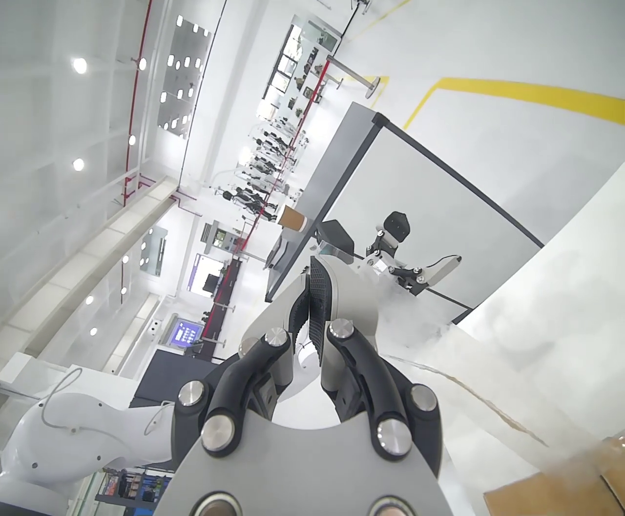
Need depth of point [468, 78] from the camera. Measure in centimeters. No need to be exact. 159
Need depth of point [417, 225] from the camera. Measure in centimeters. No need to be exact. 74
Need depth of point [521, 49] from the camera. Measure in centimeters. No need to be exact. 124
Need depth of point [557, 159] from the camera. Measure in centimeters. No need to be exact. 93
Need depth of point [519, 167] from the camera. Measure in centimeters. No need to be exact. 108
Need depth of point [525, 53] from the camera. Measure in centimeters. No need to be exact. 121
